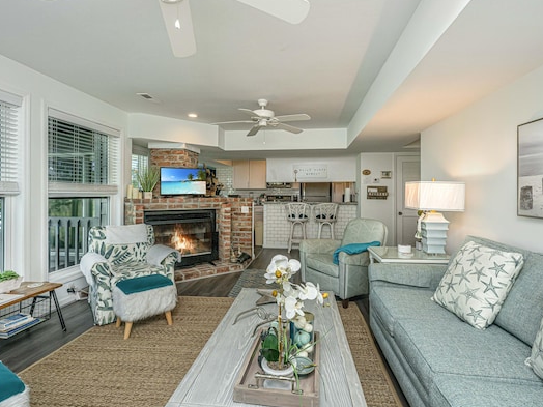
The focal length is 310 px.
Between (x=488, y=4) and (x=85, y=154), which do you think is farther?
(x=85, y=154)

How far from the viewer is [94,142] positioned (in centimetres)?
371

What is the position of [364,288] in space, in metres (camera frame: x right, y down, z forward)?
(0.98, 0.90, 3.36)

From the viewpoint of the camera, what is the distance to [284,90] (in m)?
3.37

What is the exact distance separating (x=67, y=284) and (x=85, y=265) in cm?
71

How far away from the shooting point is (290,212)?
6.23m

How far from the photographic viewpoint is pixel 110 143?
13.2 ft

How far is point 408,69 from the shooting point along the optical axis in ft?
6.71

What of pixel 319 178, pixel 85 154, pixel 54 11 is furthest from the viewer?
pixel 319 178

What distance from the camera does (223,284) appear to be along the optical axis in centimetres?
403

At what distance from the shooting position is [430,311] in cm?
200

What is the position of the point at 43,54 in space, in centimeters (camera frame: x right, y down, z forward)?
(-193, -126, 241)

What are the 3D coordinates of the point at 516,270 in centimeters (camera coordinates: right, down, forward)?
(135, 37, 181)

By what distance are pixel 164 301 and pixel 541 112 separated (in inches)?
120

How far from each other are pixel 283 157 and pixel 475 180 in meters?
4.40

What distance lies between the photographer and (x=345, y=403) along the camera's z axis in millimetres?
1198

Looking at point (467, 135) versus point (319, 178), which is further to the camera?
point (319, 178)

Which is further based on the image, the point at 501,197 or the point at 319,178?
the point at 319,178

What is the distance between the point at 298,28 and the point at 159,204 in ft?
9.97

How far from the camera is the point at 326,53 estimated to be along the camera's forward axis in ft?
8.13

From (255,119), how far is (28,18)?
7.43ft

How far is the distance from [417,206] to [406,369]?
1.58m

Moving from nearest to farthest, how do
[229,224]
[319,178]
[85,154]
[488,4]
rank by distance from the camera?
[488,4], [85,154], [229,224], [319,178]
